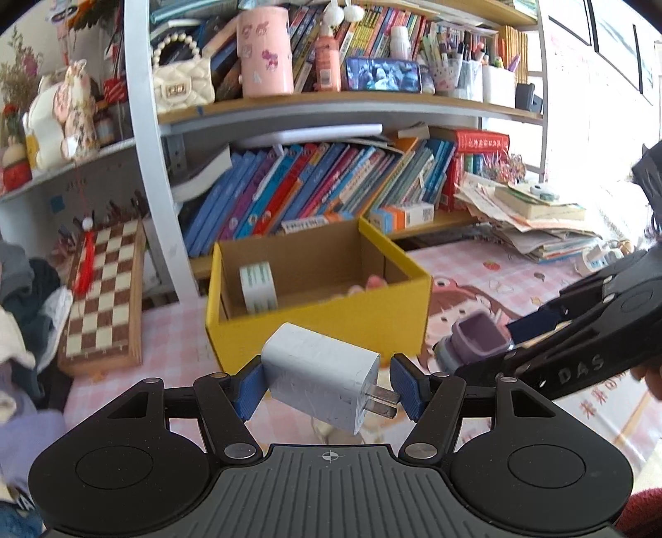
<question>Can you see whether the point at column 566, row 299 or the yellow cardboard box near column 345, row 317 is farther from the camera? Answer in a sentence.</question>
<answer>Of the two, the point at column 566, row 299 and the yellow cardboard box near column 345, row 317, the farther is the yellow cardboard box near column 345, row 317.</answer>
<question>How far away from the viewer does the chessboard near column 103, row 298 sit? Answer in a sentence.</question>
<answer>The image puts the chessboard near column 103, row 298 at a depth of 386mm.</answer>
<question>Estimate the real-world distance between the toy near column 476, row 343 and the point at column 275, row 313. Answer in a sentence.</question>
<answer>A string stretched from the toy near column 476, row 343 to the point at column 275, row 313 would measure 177mm.</answer>
<question>Is the white charger plug near column 318, row 378 located more distant from the camera compared to the toy near column 476, row 343?</question>
<answer>no</answer>
